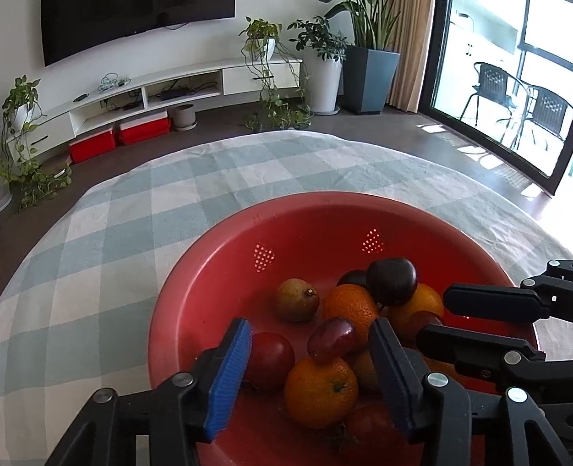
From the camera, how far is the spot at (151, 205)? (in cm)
About 28.0 centimeters.
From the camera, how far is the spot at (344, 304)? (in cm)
About 14.5 centimeters.
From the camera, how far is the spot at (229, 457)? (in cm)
About 7.3 centimeters.
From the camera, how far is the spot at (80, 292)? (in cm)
About 18.8 centimeters.
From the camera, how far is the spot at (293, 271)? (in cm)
About 19.0 centimeters.
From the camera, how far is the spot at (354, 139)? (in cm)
About 164.8 centimeters.
